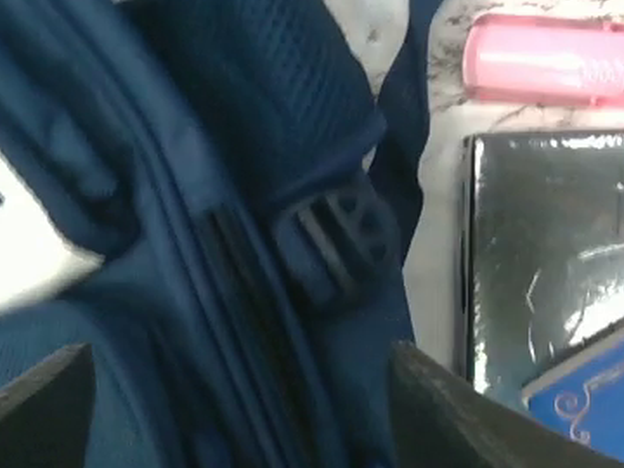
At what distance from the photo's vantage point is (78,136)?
0.164 m

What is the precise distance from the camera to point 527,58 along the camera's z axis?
21.8cm

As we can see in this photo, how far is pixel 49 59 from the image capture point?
162mm

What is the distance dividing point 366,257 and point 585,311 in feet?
0.266

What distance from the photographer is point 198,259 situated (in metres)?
0.166

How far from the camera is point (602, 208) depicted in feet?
0.691

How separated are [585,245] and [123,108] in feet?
0.467

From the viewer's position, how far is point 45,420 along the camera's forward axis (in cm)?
11.2

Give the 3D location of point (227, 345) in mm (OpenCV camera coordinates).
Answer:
(-21, 28, 169)

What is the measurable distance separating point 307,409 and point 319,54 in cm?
9.1

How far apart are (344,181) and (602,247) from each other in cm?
8.7

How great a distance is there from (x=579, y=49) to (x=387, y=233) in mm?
88

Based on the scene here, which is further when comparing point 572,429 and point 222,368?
point 572,429

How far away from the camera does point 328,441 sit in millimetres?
181

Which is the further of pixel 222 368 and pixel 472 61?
pixel 472 61

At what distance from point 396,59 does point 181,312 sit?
11.7 centimetres

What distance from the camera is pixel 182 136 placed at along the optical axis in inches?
6.28

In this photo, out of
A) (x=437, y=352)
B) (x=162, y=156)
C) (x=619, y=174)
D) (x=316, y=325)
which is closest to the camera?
(x=162, y=156)

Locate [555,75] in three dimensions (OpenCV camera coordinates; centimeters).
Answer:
(7.4, -4.8, 21.6)

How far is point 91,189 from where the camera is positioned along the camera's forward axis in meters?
0.166

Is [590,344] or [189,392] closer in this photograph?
[189,392]

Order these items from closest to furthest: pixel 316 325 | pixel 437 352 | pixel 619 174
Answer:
pixel 316 325, pixel 619 174, pixel 437 352

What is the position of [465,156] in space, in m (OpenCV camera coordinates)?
(0.051, -0.026, 0.234)
